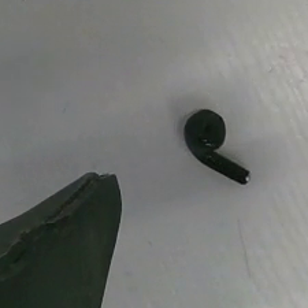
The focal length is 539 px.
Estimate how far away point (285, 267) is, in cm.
21.3
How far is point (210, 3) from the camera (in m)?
0.200
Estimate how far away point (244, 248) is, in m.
0.210
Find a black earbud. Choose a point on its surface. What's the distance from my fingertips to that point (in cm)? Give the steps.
Where the fingertips would meet: at (230, 184), depth: about 14.9 cm
Black earbud: at (211, 144), depth: about 19.9 cm
Forward = object depth - fingertip depth = 19.9 - 14.9 = 5.0 cm
Right of the fingertips: about -0.7 cm
Down from the fingertips: about -0.9 cm
Total distance = sqrt(forward^2 + right^2 + down^2) = sqrt(5.0^2 + (-0.7)^2 + (-0.9)^2) = 5.1 cm
